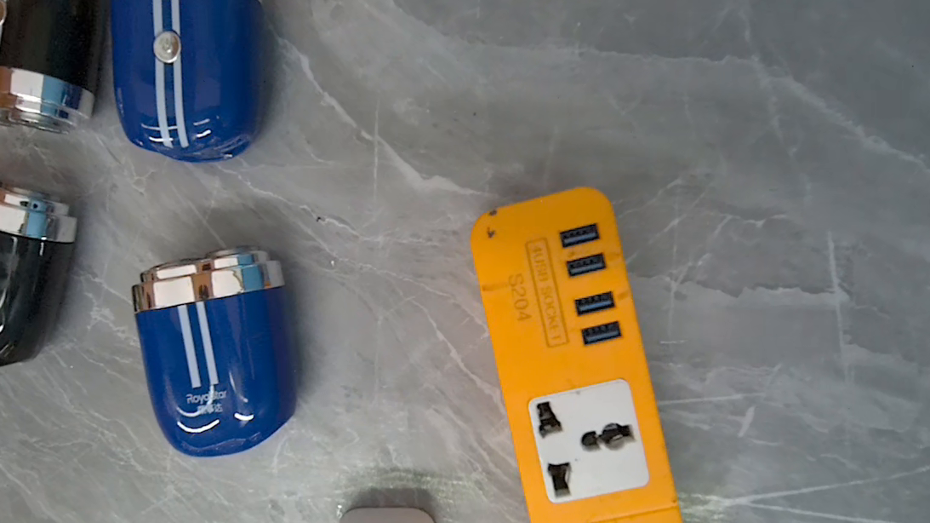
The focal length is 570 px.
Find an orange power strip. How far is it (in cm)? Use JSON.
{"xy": [550, 261], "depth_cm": 19.3}
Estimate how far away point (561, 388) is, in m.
0.193
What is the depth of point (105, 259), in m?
0.246
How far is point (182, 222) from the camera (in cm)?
24.1
